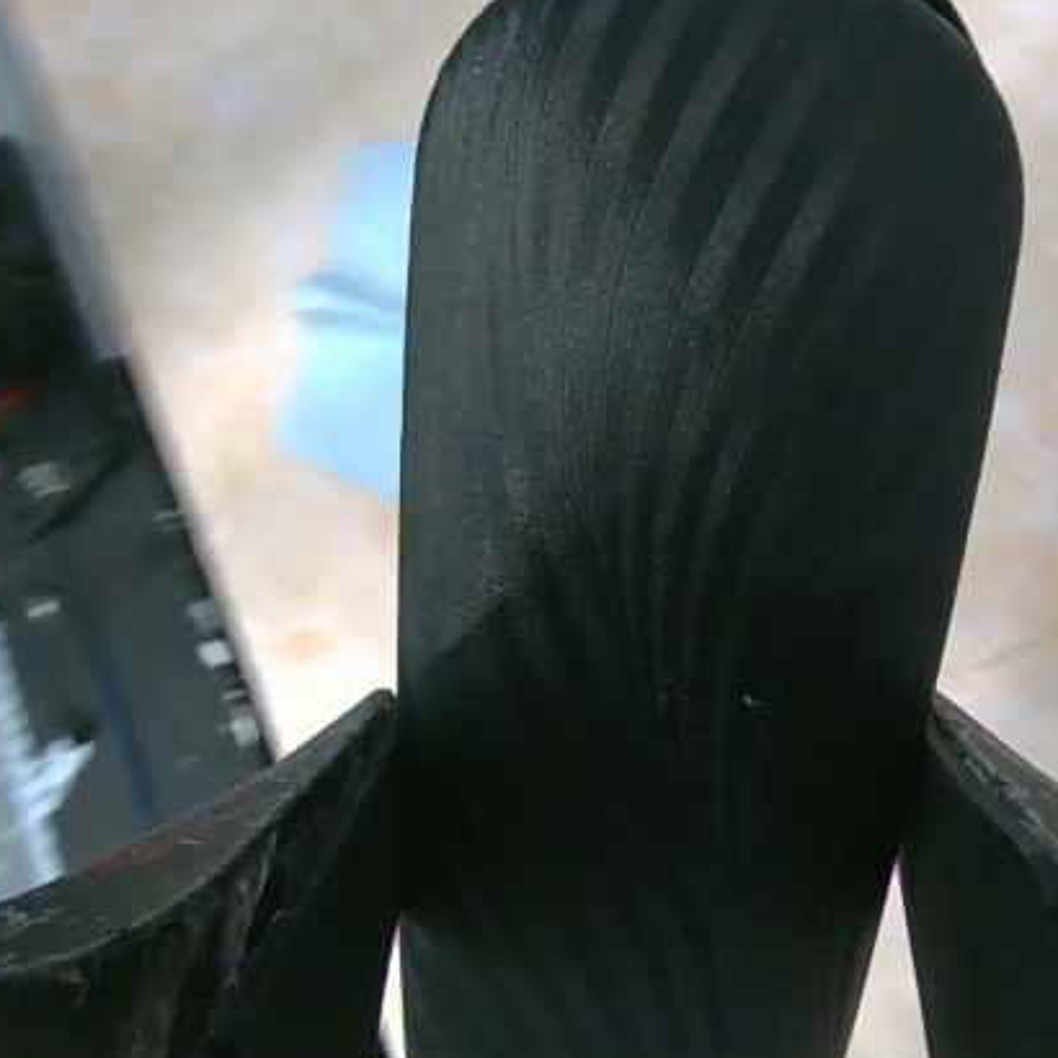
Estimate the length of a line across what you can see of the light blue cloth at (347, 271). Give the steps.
True size ≈ 12.2 cm
Opposite edges: (338, 475), (353, 156)
Size in pixels = √((353 - 338)² + (475 - 156)²) = 319 px
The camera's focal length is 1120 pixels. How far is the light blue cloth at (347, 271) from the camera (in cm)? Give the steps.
Depth = focal length · true size / size in pixels = 1120 · 12.2 / 319 = 42.8 cm
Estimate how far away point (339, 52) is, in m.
0.430
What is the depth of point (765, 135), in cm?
9.8
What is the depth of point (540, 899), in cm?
11.9
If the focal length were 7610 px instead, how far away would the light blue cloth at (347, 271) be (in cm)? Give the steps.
Depth = focal length · true size / size in pixels = 7610 · 12.2 / 319 = 291.0 cm
